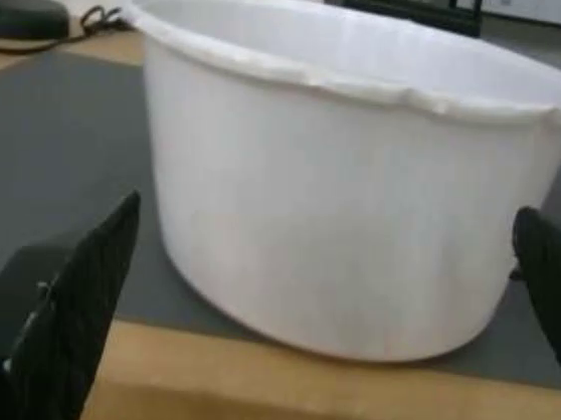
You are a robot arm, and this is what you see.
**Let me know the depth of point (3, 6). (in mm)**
611 mm

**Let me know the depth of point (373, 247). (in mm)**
189 mm

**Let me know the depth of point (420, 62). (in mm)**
335 mm

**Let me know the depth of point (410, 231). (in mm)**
186 mm

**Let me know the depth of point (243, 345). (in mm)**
226 mm

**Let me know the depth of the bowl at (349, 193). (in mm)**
179 mm

